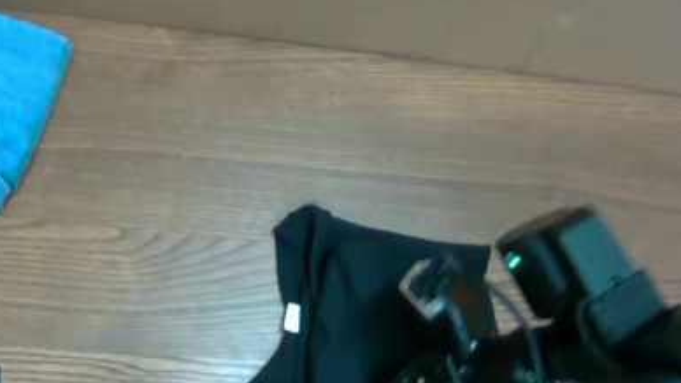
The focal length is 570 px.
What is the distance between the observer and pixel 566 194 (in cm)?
70.5

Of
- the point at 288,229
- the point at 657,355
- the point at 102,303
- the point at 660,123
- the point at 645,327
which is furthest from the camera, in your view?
the point at 660,123

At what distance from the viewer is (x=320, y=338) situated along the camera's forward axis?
542 mm

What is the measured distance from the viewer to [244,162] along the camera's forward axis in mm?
616

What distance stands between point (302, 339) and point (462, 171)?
278 millimetres

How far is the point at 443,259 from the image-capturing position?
0.473m

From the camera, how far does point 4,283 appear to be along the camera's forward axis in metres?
0.501

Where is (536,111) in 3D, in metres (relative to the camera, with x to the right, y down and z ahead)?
(0.241, -0.099, 0.745)

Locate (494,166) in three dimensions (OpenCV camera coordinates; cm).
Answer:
(17.7, -3.0, 69.5)

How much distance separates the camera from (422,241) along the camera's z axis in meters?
0.628

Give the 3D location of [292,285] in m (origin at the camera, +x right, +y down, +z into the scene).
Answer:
(-0.050, 0.094, 0.568)

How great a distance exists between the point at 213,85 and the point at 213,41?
0.061 m

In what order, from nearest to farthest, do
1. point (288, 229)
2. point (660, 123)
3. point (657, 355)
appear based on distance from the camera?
1. point (657, 355)
2. point (288, 229)
3. point (660, 123)

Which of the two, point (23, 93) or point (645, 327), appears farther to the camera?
point (23, 93)

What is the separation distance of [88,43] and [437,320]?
0.485 meters

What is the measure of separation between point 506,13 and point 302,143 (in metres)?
0.271

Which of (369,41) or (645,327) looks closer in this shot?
(645,327)

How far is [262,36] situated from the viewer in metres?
0.680

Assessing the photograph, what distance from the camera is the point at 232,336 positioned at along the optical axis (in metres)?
0.540

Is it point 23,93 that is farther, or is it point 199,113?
point 199,113

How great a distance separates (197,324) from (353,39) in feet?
1.248

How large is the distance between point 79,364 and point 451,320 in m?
0.330

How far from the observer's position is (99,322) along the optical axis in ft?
1.677
